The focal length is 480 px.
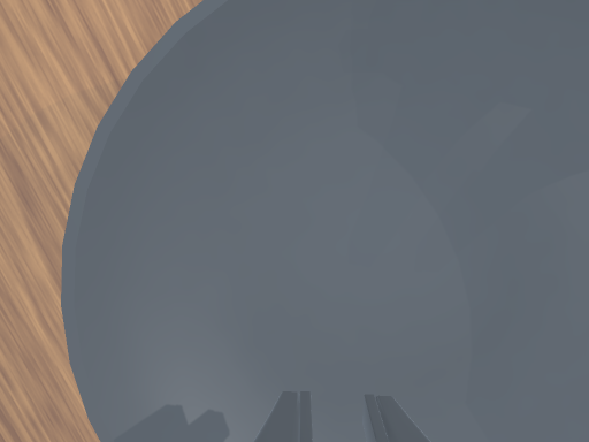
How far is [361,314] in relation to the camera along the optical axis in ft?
0.448

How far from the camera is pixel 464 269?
13.3cm

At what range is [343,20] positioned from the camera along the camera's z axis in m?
0.112

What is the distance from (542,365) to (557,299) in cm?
1.9

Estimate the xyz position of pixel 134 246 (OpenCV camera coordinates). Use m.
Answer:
(-0.040, 0.006, 0.119)

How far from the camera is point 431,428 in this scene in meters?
0.138

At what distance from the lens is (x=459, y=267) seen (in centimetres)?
13.3

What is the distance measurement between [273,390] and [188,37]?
9.6cm

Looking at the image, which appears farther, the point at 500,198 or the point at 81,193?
the point at 500,198

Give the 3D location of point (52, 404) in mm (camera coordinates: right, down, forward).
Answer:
(-75, 57, 149)

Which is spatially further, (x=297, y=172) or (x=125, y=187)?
(x=297, y=172)

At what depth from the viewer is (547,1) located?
10.3 centimetres

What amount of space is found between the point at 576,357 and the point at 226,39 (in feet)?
0.398

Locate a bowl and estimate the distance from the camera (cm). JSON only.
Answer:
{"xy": [339, 223], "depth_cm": 13.4}

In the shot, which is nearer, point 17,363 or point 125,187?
point 125,187

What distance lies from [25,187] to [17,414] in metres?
0.071

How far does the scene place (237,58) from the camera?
0.111 meters

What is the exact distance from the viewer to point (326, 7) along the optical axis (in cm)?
10.8
